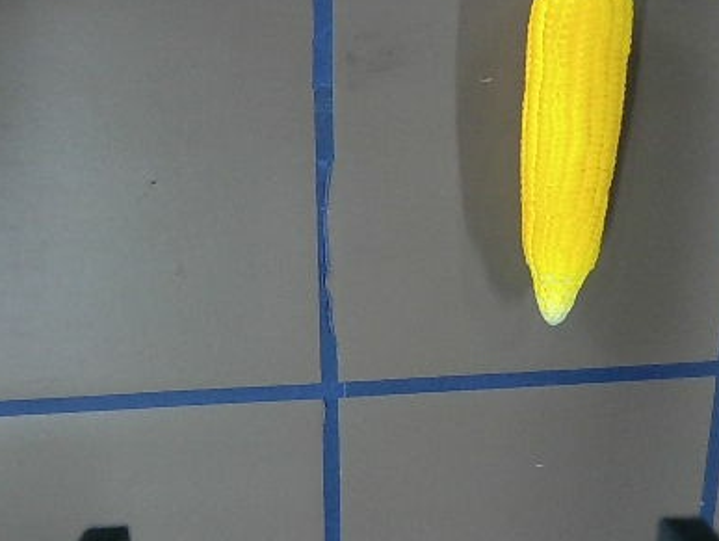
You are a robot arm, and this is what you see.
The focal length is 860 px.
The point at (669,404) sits 53.4 centimetres from the camera.
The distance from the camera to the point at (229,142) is 45.2 centimetres.
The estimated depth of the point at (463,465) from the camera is 53.3 centimetres.
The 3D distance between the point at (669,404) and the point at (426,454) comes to 15.0 centimetres.
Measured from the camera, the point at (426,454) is 52.8 centimetres away.
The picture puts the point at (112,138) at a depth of 44.5 centimetres.
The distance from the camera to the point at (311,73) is 44.4 centimetres.
